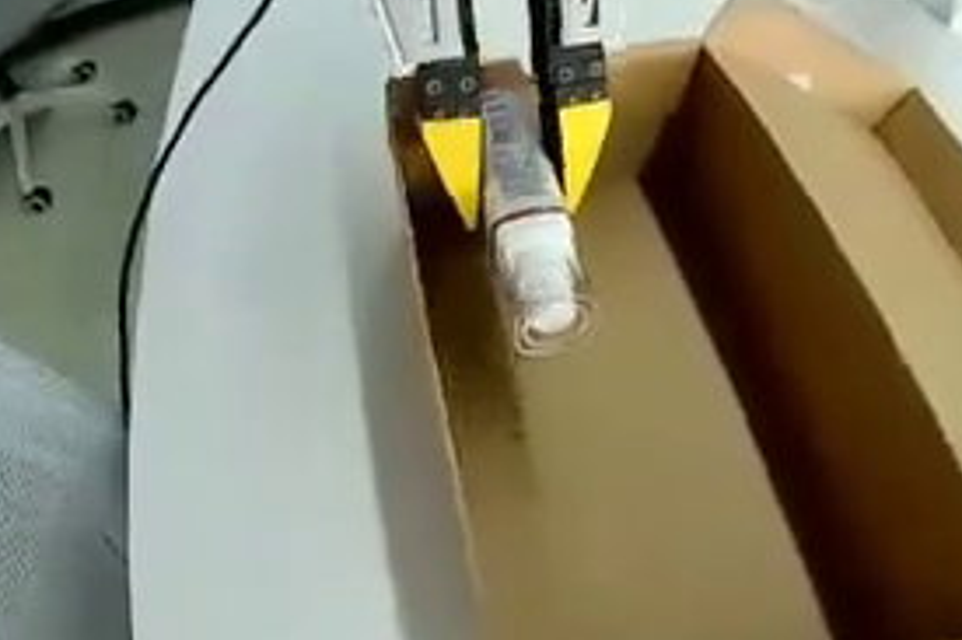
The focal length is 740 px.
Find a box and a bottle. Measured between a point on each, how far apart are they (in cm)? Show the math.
Box: at (841, 449), depth ≈ 27.6 cm
Bottle: at (522, 204), depth ≈ 25.6 cm
Difference in the image plane ≈ 15.5 cm
Depth difference = 27.6 - 25.6 = 2.0 cm
Total distance = √(difference in the image plane² + depth difference²) = √(15.5² + 2.0²) = 15.6 cm
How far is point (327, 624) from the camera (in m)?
0.270
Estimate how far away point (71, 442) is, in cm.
28.8
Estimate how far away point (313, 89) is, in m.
0.454
